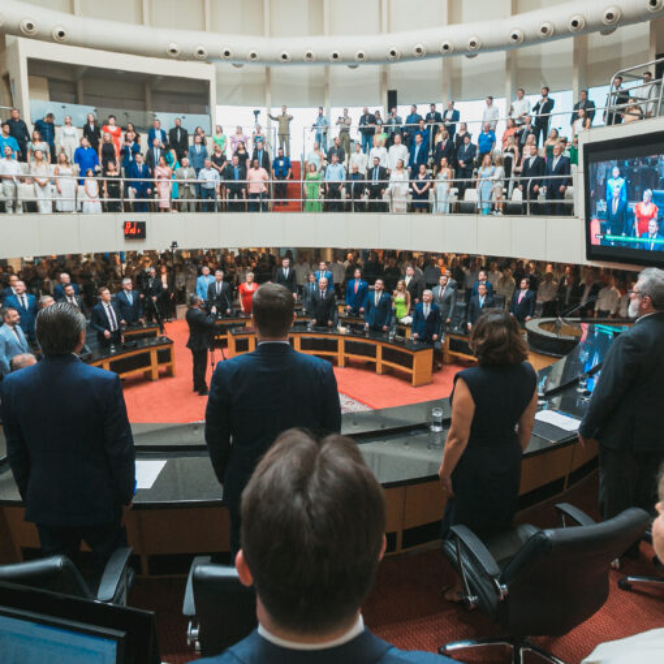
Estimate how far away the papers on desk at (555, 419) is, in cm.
443.8
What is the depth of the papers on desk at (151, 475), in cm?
357.6
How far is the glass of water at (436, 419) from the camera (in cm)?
434.4
